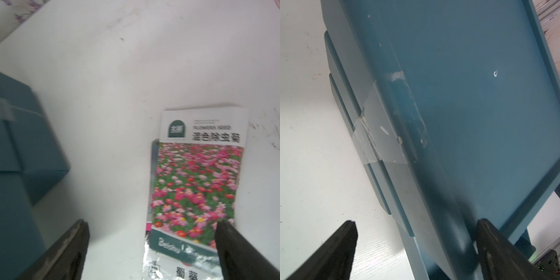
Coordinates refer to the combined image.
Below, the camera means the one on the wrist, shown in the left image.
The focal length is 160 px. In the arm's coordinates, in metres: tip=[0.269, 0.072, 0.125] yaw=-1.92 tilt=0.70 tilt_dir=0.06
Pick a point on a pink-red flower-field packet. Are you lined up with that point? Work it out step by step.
Pink-red flower-field packet: at (197, 181)
Where the gripper would land, going straight down: (176, 198)
Error right in the image ≈ 0.027 m
Error up in the image ≈ 0.019 m
Image right, in the arm's axes = (cos(yaw), sin(yaw)) = (cos(-1.92), sin(-1.92)) = (-0.342, -0.940)
Image up, in the arm's axes = (-sin(yaw), cos(yaw)) = (0.940, -0.342)
Move = error right * image right + error up * image up = 0.027 * (-0.342, -0.940) + 0.019 * (0.940, -0.342) = (0.009, -0.032) m
Goal = tip + move = (0.269, 0.072) + (0.009, -0.032) = (0.278, 0.040) m
Distance to move = sqrt(0.009^2 + (-0.032)^2) = 0.033 m
Lined up (within 0.02 m)? 0.033 >= 0.02, so no
